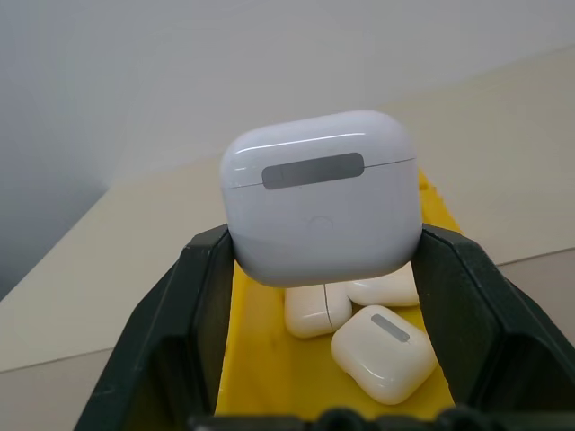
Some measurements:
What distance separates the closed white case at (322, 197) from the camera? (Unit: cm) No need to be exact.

8cm

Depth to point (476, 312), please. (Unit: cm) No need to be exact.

6cm

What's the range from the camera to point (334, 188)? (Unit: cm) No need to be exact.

8cm

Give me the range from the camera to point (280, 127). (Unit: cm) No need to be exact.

9cm

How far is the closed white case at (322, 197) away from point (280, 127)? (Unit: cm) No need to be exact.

2cm

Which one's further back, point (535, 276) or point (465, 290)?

point (535, 276)

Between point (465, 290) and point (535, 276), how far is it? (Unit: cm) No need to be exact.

18cm

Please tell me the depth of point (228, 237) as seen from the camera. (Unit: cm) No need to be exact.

9cm

